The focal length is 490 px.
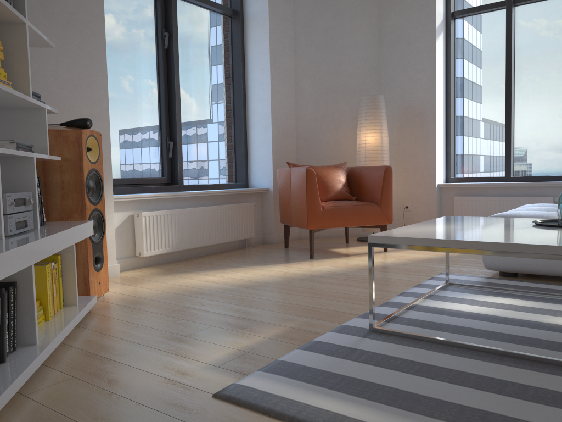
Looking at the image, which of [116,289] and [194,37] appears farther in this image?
[194,37]

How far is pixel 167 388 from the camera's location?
1668 mm

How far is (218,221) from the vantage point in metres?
4.57

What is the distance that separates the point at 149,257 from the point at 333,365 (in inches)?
102

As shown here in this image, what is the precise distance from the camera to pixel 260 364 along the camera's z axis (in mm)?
1858

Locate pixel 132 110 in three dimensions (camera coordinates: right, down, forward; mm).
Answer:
(-1303, -884, 4270)

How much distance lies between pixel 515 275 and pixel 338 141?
2742mm

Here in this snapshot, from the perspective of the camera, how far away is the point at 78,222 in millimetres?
2585

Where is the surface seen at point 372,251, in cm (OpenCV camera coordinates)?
(41, 18, 216)

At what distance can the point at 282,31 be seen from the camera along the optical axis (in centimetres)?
523

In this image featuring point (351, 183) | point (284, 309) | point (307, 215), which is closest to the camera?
point (284, 309)

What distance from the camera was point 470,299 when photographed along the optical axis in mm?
2682

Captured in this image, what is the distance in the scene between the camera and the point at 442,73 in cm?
536

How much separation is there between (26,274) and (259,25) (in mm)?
3983

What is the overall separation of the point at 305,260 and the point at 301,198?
1.77 ft

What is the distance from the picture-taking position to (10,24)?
219 centimetres

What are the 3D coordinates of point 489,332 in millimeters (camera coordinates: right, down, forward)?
(909, 531, 2124)

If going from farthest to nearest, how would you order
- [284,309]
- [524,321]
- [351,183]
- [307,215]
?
[351,183] → [307,215] → [284,309] → [524,321]

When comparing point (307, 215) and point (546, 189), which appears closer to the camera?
point (307, 215)

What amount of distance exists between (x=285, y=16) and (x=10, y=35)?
358 centimetres

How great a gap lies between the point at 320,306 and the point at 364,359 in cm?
83

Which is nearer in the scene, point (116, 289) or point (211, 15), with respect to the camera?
point (116, 289)

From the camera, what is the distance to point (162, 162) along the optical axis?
179 inches
